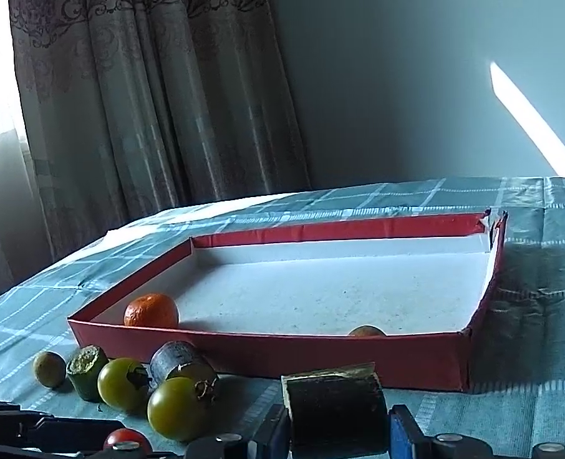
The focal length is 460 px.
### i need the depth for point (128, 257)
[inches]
25.2 in or so.

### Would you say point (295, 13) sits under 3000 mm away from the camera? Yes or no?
yes

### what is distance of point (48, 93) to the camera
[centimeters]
103.4 cm from the camera.

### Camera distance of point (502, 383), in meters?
Approximately 0.210 m.

